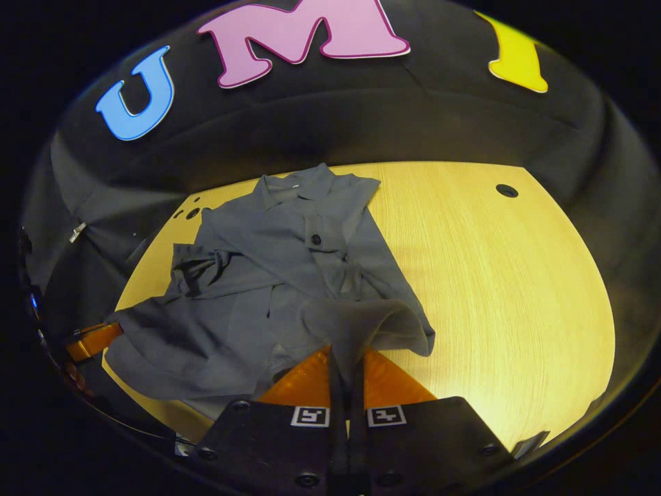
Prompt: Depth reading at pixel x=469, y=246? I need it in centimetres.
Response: Approx. 29.9 cm.

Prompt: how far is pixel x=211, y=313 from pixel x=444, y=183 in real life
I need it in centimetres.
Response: Approx. 54.6 cm.

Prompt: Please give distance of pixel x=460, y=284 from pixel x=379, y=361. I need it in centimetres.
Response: Approx. 21.3 cm.

